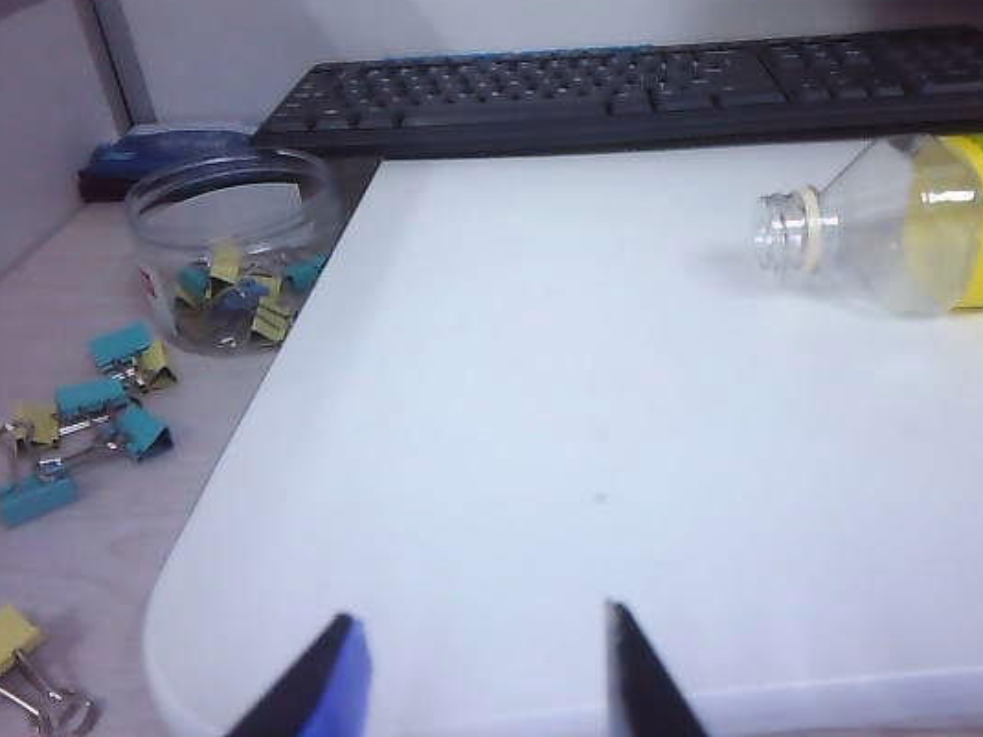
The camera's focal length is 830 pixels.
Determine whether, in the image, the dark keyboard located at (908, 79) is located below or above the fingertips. The dark keyboard located at (908, 79) appears above the fingertips in the image.
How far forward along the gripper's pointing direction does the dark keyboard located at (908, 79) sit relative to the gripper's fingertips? Something like 0.399 metres.
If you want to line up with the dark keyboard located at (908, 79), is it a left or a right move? I'm going with right.
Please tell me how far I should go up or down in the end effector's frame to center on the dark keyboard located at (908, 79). You'd move 0.039 metres down.
